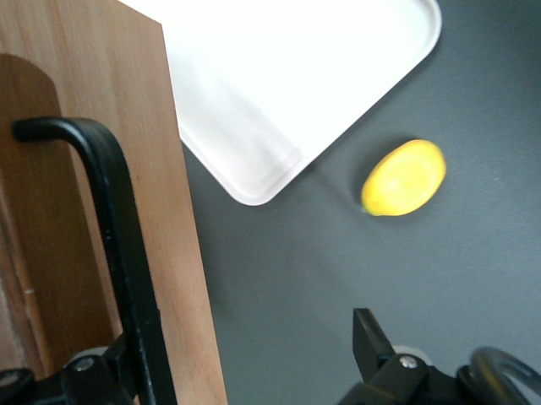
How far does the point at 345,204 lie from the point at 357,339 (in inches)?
9.22

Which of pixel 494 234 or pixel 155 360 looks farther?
pixel 494 234

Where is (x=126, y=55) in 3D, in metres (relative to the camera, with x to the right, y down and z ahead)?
(-0.076, -0.076, 0.166)

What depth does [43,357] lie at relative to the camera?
112 millimetres

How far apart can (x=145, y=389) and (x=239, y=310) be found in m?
0.317

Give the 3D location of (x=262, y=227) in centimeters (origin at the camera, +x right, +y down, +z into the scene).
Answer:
(-1.4, 2.9, 38.4)

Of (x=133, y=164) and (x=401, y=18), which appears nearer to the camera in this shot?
(x=133, y=164)

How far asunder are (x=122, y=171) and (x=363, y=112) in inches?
10.41

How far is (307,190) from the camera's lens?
0.360 m

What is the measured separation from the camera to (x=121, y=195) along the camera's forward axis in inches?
4.17

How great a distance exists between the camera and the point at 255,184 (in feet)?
1.211

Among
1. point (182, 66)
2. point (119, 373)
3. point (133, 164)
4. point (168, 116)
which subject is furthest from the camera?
point (182, 66)

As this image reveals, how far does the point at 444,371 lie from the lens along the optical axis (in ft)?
1.194

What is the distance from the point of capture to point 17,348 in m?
0.109

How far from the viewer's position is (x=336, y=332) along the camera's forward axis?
0.389m

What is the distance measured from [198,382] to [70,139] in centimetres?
15.3

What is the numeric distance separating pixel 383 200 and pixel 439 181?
51 mm

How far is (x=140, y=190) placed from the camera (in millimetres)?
162

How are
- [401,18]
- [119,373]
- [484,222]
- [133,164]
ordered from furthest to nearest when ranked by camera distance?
[484,222]
[401,18]
[133,164]
[119,373]

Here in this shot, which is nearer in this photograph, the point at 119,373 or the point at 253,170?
the point at 119,373

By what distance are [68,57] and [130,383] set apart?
13.0cm

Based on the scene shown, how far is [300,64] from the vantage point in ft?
1.078

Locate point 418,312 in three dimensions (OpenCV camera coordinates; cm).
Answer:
(15.8, 12.1, 35.7)
